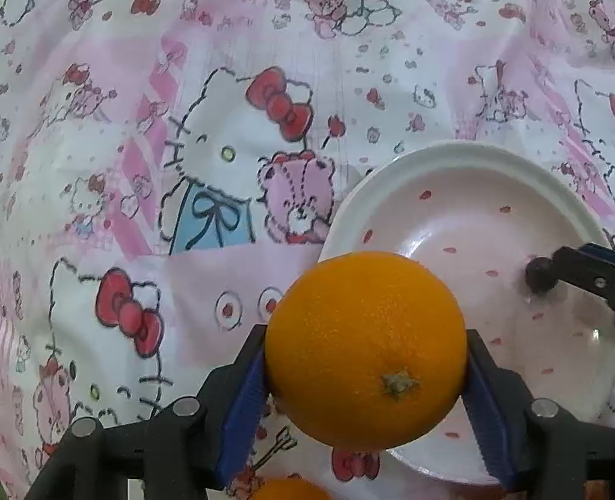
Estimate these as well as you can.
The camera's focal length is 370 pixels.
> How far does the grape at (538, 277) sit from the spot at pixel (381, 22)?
226 mm
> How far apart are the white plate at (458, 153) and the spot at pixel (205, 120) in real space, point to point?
160 mm
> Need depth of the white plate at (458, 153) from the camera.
211 mm
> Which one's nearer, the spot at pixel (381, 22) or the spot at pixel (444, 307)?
the spot at pixel (444, 307)
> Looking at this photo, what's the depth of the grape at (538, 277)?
197 mm
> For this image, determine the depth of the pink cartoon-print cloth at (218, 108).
222 mm
